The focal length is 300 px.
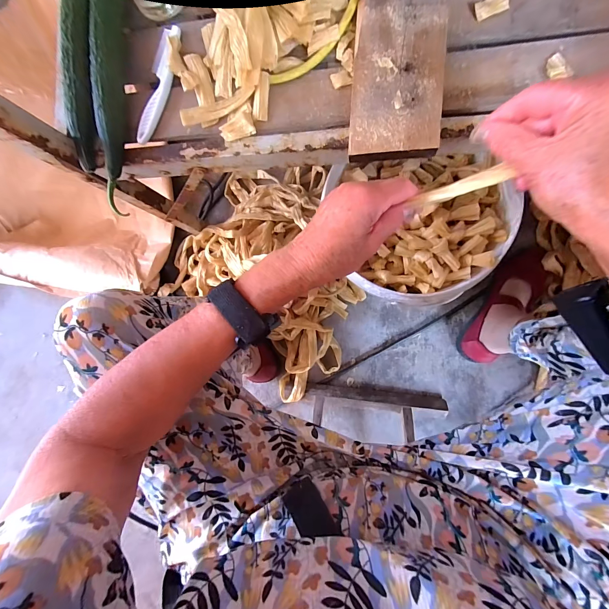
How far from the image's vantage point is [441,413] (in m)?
0.616

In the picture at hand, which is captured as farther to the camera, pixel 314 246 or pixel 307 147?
pixel 307 147

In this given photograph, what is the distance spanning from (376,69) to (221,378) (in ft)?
1.129

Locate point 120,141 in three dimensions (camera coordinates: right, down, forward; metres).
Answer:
(-0.216, -0.191, 0.355)

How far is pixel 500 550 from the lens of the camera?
0.794 ft

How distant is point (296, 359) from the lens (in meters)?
0.662

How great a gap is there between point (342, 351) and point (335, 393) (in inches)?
3.63

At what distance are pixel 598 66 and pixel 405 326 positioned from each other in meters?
0.462

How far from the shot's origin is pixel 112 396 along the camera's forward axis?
0.706 ft

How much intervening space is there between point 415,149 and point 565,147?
0.135m

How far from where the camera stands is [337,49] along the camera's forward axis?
0.321 m

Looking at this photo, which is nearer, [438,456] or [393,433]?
[438,456]

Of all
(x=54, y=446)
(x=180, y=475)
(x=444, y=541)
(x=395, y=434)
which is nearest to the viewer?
(x=54, y=446)

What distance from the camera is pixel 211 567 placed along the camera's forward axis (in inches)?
7.75

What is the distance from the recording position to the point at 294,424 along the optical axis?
0.298m

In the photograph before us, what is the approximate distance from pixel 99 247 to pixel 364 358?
0.651m

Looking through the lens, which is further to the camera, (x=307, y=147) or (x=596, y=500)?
(x=307, y=147)

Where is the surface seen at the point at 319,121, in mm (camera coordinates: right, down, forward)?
(17, -198, 327)

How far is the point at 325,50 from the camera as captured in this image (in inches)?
12.60

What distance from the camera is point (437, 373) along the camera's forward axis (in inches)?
25.23

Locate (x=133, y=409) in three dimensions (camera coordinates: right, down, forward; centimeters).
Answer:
(-12.2, 7.5, 21.7)

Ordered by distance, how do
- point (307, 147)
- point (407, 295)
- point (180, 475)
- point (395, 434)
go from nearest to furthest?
point (180, 475) < point (307, 147) < point (407, 295) < point (395, 434)

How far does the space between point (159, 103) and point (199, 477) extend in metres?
0.408
